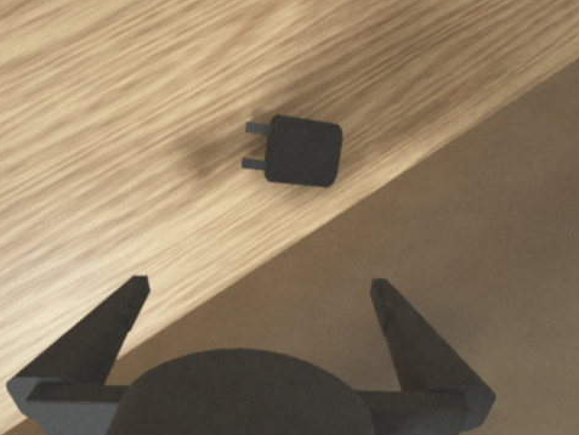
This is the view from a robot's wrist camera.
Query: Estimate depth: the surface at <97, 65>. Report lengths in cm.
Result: 18.4cm
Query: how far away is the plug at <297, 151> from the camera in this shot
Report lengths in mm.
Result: 207mm
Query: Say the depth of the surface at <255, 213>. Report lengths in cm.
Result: 23.3cm
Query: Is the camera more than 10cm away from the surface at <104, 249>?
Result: yes
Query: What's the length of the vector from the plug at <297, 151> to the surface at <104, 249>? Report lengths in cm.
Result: 13.4cm
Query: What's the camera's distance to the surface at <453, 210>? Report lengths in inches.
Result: 15.0in
